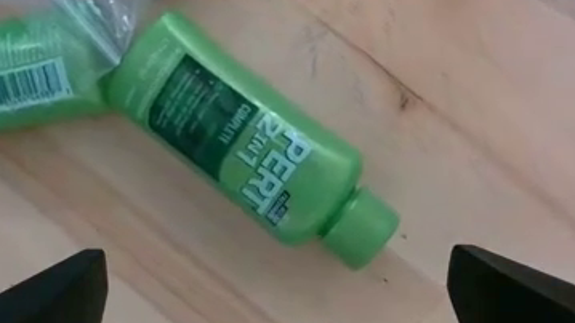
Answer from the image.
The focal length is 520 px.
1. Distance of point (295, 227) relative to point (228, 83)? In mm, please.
Roughly 47 mm.
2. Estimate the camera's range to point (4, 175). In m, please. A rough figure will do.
Roughly 0.19 m.
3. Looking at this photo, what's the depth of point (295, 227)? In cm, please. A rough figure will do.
Roughly 16 cm.
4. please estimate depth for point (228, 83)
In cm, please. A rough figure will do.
Roughly 16 cm.
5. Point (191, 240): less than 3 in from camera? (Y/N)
N.
